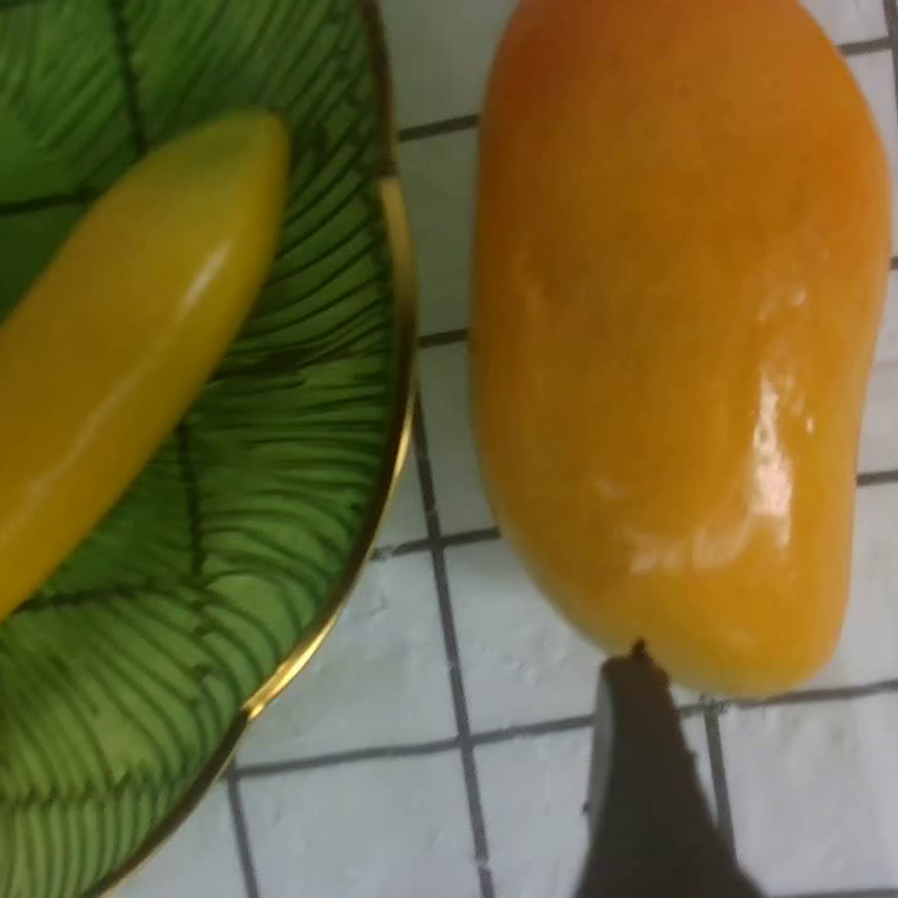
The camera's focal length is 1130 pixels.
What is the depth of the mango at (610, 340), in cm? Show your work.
Physical span ≈ 6.6 cm
Edges: (470, 333), (871, 353)
Span in pixels = √((871 − 470)² + (353 − 333)²) = 401 px
Depth = focal length × physical span ÷ span in pixels = 1130 × 6.6 ÷ 401 = 18.6 cm
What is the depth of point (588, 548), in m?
0.187
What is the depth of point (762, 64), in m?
0.183
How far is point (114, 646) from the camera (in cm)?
24.3
